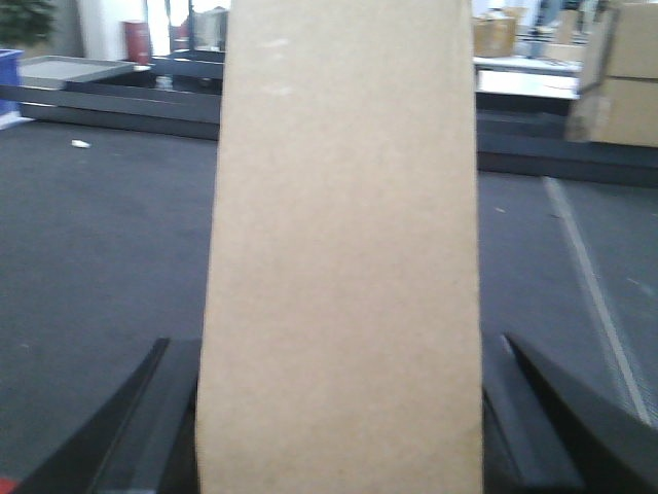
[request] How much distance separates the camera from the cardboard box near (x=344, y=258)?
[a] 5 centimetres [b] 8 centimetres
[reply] [b] 8 centimetres
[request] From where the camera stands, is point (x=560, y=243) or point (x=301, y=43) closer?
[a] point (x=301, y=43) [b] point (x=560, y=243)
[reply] [a] point (x=301, y=43)
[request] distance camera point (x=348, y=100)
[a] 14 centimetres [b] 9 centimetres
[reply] [b] 9 centimetres
